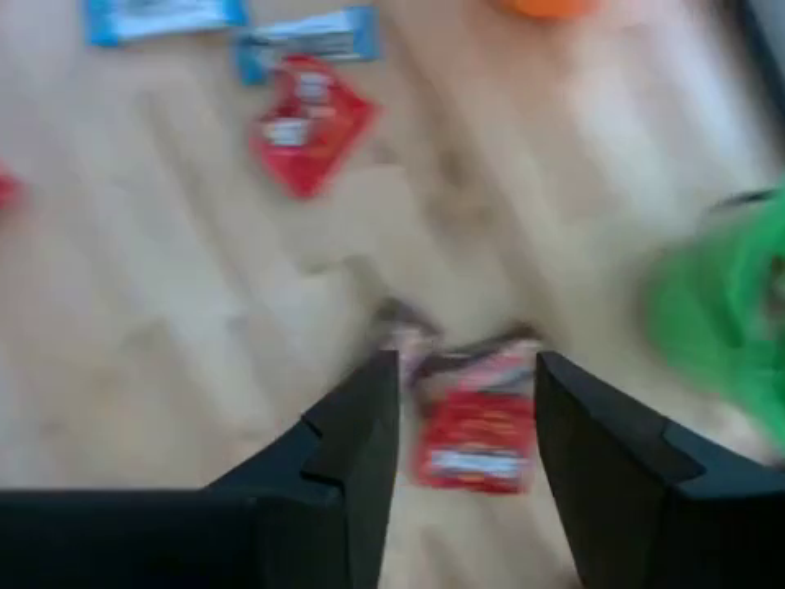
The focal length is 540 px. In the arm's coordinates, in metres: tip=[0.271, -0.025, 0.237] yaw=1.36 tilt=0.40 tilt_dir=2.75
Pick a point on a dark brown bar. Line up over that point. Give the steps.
Dark brown bar: pixel (406, 328)
Where the gripper would land: (419, 332)
Error right in the image ≈ -0.009 m
Error up in the image ≈ 0.002 m
Image right, in the arm's axes = (cos(yaw), sin(yaw)) = (cos(1.36), sin(1.36)) = (0.209, 0.978)
Image up, in the arm's axes = (-sin(yaw), cos(yaw)) = (-0.978, 0.209)
Move = error right · image right + error up · image up = -0.009 · (0.209, 0.978) + 0.002 · (-0.978, 0.209) = (-0.004, -0.008) m
Goal = tip + move = (0.271, -0.025) + (-0.004, -0.008) = (0.267, -0.033) m
Length of the move = √((-0.004)² + (-0.008)²) = 0.009 m
Lined up to begin with (within 0.02 m)? 0.009 < 0.02, so yes
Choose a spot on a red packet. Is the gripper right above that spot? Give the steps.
Red packet: pixel (471, 434)
Where the gripper would land: (419, 332)
Error right in the image ≈ 0.035 m
Error up in the image ≈ -0.067 m
Image right, in the arm's axes = (cos(yaw), sin(yaw)) = (cos(1.36), sin(1.36)) = (0.209, 0.978)
Image up, in the arm's axes = (-sin(yaw), cos(yaw)) = (-0.978, 0.209)
Move = error right · image right + error up · image up = 0.035 · (0.209, 0.978) + (-0.067) · (-0.978, 0.209) = (0.073, 0.020) m
Goal = tip + move = (0.271, -0.025) + (0.073, 0.020) = (0.344, -0.005) m
Length of the move = √(0.073² + 0.020²) = 0.076 m
Lined up (within 0.02 m)? 0.076 ≥ 0.02, so no
